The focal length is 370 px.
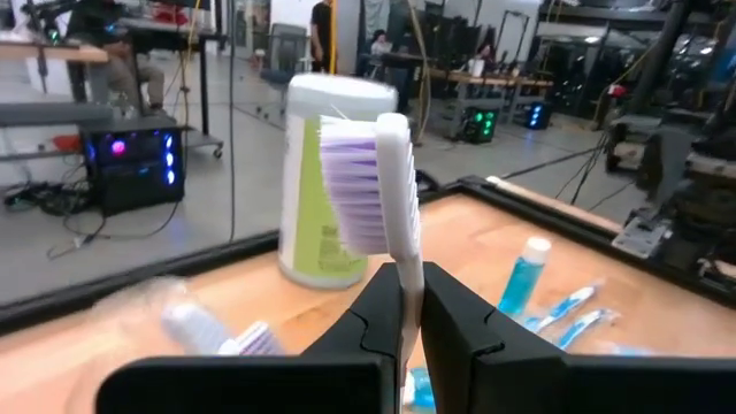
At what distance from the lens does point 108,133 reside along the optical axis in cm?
203.2

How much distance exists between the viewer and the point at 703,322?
462 mm

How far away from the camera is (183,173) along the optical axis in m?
2.41

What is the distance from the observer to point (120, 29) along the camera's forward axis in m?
2.59

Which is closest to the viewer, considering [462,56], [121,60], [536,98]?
[121,60]

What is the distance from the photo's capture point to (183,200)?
8.052 feet

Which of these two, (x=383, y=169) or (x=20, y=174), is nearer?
(x=383, y=169)

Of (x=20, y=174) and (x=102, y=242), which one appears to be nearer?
(x=102, y=242)

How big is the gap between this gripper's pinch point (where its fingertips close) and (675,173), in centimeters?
30.1

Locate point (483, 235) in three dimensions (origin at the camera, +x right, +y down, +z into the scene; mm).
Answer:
(182, 39, 602)

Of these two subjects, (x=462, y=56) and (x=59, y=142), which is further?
(x=462, y=56)

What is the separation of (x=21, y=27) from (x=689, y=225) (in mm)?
3101

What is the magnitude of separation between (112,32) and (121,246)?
1.66m

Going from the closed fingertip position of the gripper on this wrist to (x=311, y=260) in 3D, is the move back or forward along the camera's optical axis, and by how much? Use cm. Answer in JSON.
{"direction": "forward", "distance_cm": 29.1}

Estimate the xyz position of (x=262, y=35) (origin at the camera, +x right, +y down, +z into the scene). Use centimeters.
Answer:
(-144.8, -235.0, 495.8)

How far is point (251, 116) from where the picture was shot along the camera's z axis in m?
4.69

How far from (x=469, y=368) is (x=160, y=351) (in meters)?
0.33

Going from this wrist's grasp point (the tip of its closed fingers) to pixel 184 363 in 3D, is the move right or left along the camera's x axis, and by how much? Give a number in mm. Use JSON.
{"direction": "left", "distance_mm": 28}

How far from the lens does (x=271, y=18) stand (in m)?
4.83

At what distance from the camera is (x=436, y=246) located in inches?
21.56

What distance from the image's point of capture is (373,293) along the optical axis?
0.271 feet

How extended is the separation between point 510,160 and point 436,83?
1.49m

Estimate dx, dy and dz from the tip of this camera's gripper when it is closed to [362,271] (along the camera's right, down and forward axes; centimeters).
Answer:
(-2.0, 5.2, 32.2)

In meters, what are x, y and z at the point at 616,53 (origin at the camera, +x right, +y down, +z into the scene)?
(3.259, -2.084, 4.887)

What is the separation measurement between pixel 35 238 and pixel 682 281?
99.34 inches

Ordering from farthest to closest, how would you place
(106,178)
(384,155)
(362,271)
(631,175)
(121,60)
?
(121,60)
(106,178)
(362,271)
(631,175)
(384,155)

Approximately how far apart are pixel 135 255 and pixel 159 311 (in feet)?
5.83
